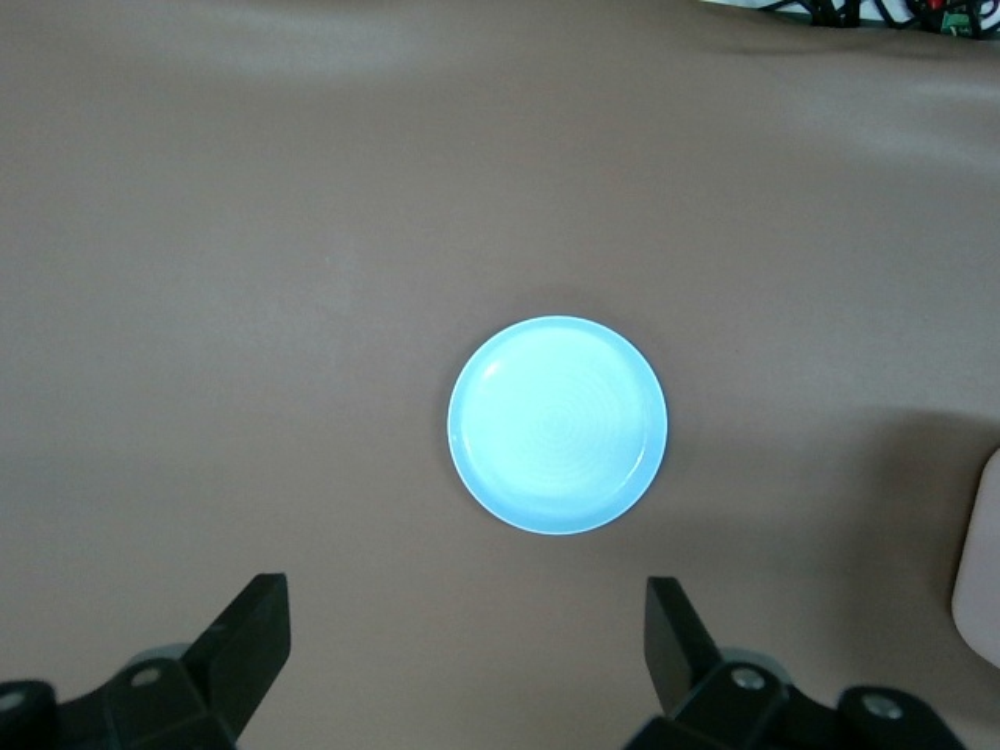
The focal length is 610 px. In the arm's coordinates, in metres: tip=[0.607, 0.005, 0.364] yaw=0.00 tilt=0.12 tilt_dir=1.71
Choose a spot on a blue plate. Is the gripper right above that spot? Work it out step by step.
Blue plate: pixel (557, 413)
Going straight down, the gripper lands at: (501, 467)
Offset right in the image: about 0.048 m
Offset up in the image: about 0.046 m
Image right, in the arm's axes = (cos(yaw), sin(yaw)) = (cos(0.00), sin(0.00)) = (1.000, 0.000)
Image up, in the arm's axes = (-sin(yaw), cos(yaw)) = (0.000, 1.000)
Move = offset right * image right + offset up * image up = 0.048 * (1.000, 0.000) + 0.046 * (0.000, 1.000) = (0.048, 0.046) m
Goal = tip + move = (0.607, 0.005) + (0.048, 0.046) = (0.655, 0.051) m
Length of the move = sqrt(0.048^2 + 0.046^2) = 0.066 m
Lined up (within 0.02 m)? 0.066 >= 0.02, so no
